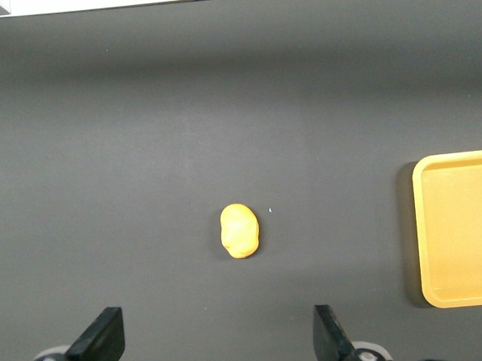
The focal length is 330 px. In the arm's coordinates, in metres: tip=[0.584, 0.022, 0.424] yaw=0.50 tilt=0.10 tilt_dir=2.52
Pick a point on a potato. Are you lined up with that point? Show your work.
Potato: pixel (239, 230)
Where the gripper would land: (245, 242)
Gap right in the image ≈ -0.009 m
Gap up in the image ≈ 0.021 m
Image right, in the arm's axes = (cos(yaw), sin(yaw)) = (cos(0.50), sin(0.50)) = (0.878, 0.479)
Image up, in the arm's axes = (-sin(yaw), cos(yaw)) = (-0.479, 0.878)
Move = gap right * image right + gap up * image up = -0.009 * (0.878, 0.479) + 0.021 * (-0.479, 0.878) = (-0.018, 0.014) m
New position = tip + move = (0.584, 0.022) + (-0.018, 0.014) = (0.566, 0.036) m
Distance to move = sqrt((-0.018)^2 + 0.014^2) = 0.023 m
Lined up (within 0.02 m)? 0.023 >= 0.02, so no
